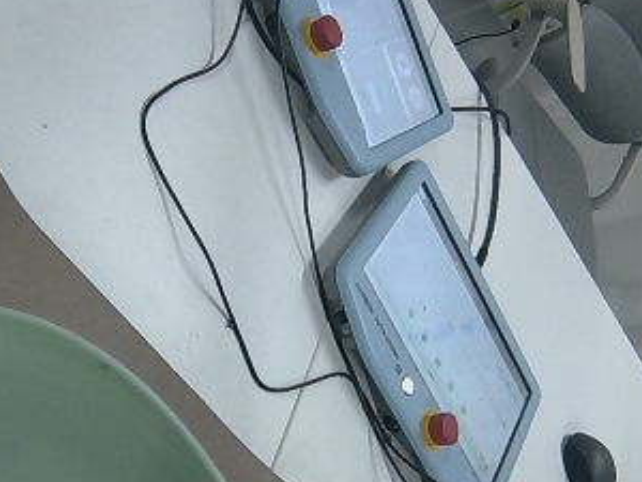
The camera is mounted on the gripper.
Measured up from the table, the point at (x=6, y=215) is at 0.0 centimeters.
